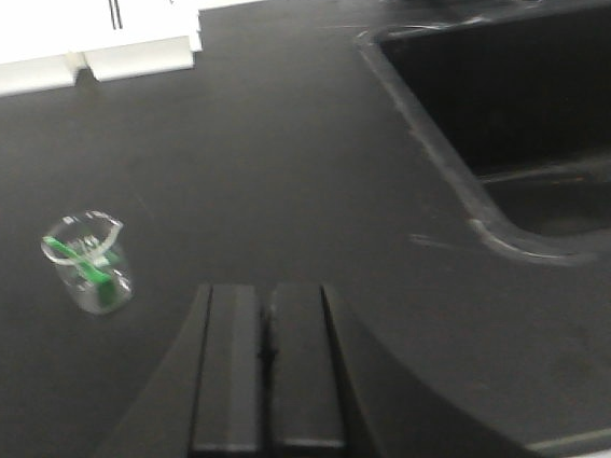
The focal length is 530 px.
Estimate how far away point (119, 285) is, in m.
0.395
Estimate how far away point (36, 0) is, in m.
0.819
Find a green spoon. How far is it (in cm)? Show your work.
Location: (84, 262)
Edge pixels: (63, 242), (114, 299)
Size in pixels = sqrt((114 - 63)^2 + (299 - 242)^2) = 76 px
Real size: about 5.6 cm
Depth = focal length * real size / size in pixels = 530 * 5.6 / 76 = 39.1 cm
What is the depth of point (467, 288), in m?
0.373
